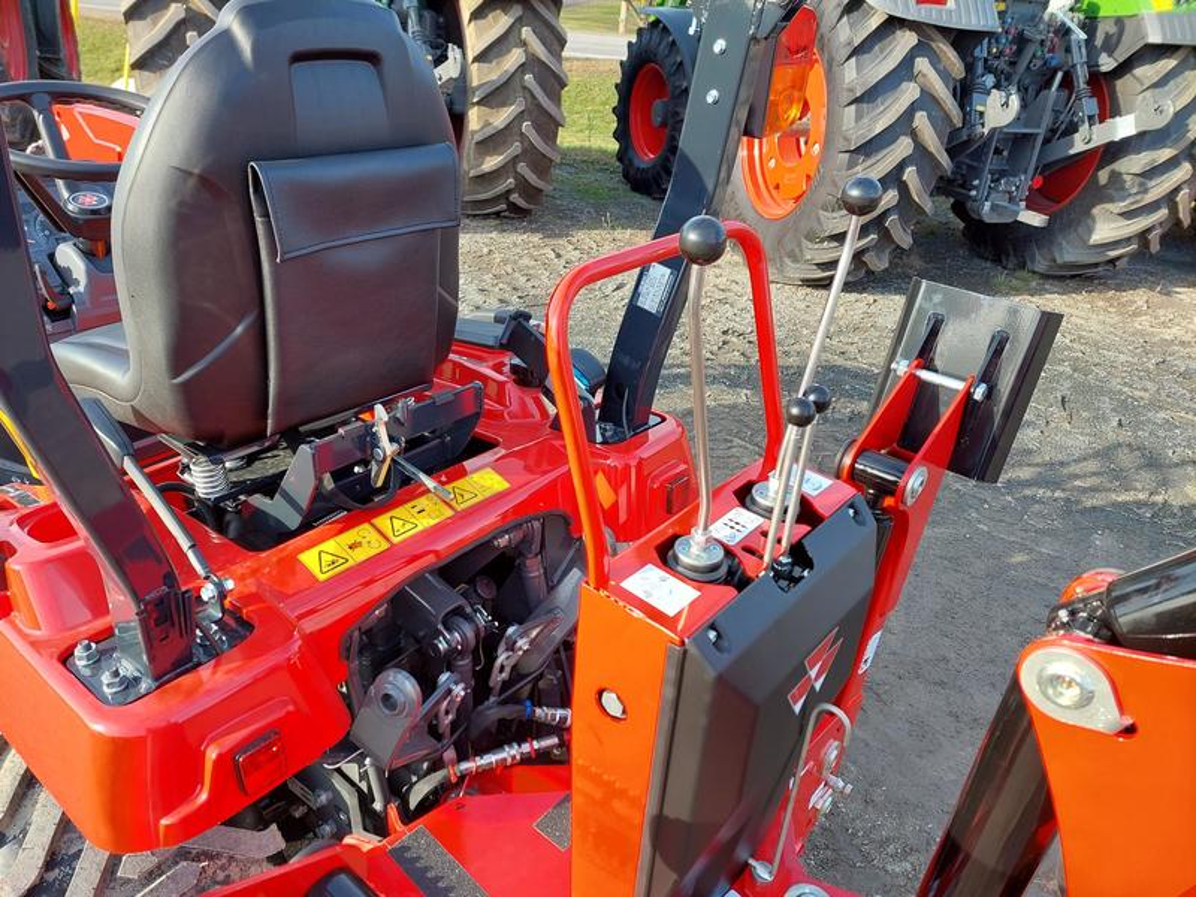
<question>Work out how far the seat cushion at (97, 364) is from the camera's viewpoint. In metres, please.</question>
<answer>2.1 m</answer>
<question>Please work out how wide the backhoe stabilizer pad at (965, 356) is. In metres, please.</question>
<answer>0.2 m</answer>
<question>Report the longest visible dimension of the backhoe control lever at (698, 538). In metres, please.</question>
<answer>0.4 m</answer>
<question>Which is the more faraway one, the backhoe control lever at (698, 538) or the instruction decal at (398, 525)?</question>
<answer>the instruction decal</answer>
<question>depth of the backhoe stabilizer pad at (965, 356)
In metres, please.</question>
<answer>1.9 m</answer>
